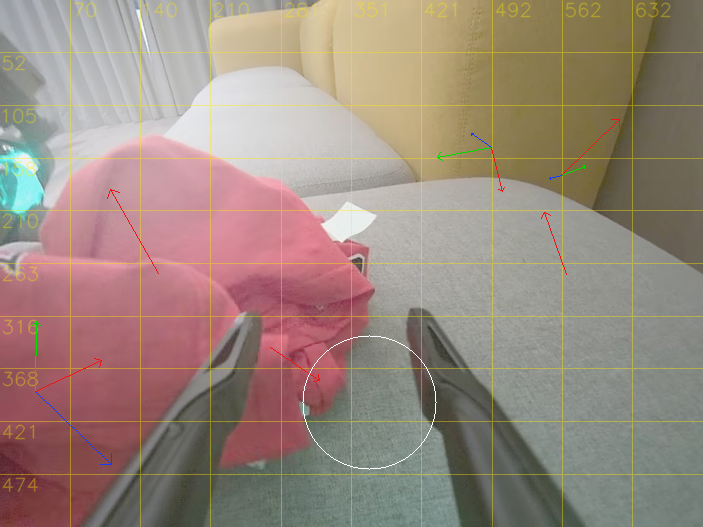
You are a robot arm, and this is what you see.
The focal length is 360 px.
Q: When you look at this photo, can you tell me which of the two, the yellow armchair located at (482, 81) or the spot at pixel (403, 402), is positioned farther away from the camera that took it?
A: The yellow armchair located at (482, 81).
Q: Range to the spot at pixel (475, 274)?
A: 280 mm.
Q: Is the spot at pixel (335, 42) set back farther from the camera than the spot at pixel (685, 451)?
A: Yep.
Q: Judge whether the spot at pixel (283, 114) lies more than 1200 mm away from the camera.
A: Nope.
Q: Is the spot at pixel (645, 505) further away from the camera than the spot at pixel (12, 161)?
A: Nope.
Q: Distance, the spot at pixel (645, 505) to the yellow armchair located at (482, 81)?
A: 533 mm.
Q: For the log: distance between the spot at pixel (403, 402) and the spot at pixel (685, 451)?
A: 134 mm.
